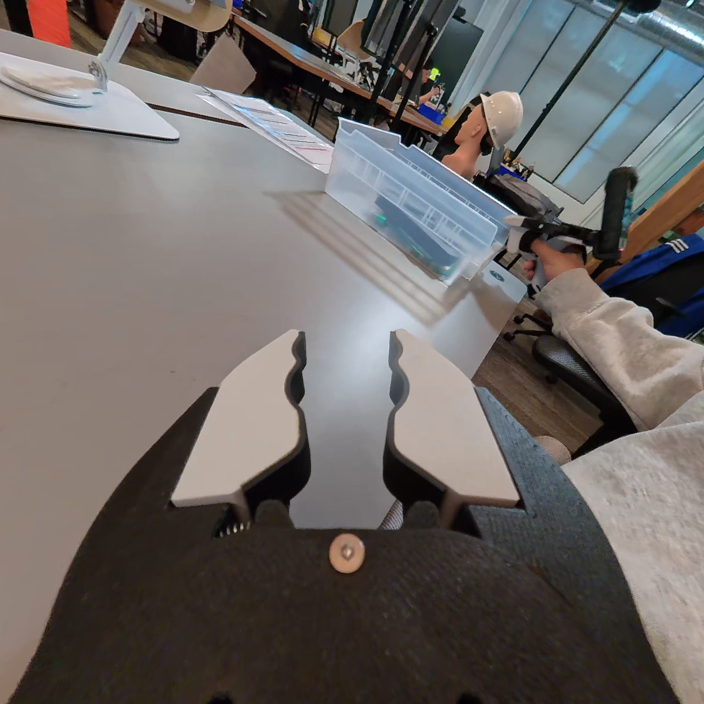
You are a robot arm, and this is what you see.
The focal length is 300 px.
[request] For this image, determine the depth of point (202, 475). [centimetres] Answer in JSON.
[reply] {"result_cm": 6.7}
[request] Work out how far point (366, 282) is from the camera's viewpoint. [centimetres] Answer in JSON.
[reply] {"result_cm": 35.6}
[request] What depth does the camera see point (297, 270) at, in centimetres? Answer in JSON.
[reply] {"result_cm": 31.3}
[request] Estimate depth: point (148, 325). [centimetres] Answer in JSON.
[reply] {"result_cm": 19.7}
